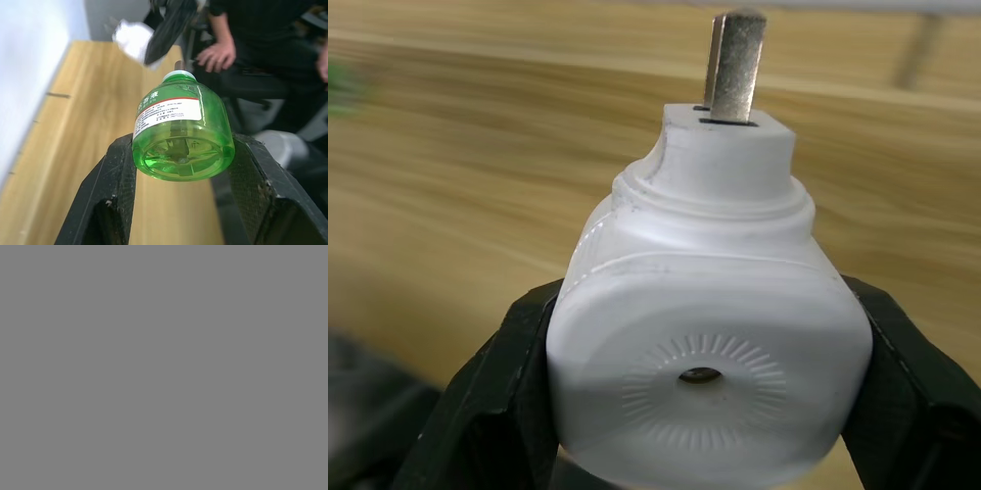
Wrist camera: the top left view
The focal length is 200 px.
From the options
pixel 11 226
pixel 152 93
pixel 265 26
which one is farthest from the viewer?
pixel 265 26

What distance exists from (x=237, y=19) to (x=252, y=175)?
38.41 inches

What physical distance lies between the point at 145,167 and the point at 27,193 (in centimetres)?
27.9

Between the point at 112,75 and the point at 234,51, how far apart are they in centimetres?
62.5

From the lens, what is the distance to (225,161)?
0.269 feet

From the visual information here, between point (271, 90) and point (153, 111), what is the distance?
0.933 m

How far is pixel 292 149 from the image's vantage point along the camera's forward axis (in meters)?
0.339

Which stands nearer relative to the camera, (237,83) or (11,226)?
(11,226)

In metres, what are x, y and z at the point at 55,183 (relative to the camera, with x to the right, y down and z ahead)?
(-0.157, 0.091, 0.292)

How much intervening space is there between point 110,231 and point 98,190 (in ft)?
0.047

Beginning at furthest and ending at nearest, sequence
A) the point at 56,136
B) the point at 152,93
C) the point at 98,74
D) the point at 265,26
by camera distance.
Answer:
the point at 265,26, the point at 98,74, the point at 56,136, the point at 152,93

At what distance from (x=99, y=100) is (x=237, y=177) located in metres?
0.382

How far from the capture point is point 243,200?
0.074 metres

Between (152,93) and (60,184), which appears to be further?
(60,184)

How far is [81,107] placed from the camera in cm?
40.1

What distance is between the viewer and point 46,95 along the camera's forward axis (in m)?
0.377

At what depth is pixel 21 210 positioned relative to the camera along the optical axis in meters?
0.266

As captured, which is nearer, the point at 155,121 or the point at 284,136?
the point at 155,121

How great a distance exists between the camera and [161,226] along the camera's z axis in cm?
26.1

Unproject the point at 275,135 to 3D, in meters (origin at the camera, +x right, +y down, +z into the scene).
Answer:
(0.203, 0.026, 0.364)

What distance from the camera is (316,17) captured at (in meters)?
0.870

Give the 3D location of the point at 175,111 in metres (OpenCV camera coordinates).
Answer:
(0.004, -0.004, 0.076)

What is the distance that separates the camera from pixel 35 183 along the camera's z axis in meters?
0.291
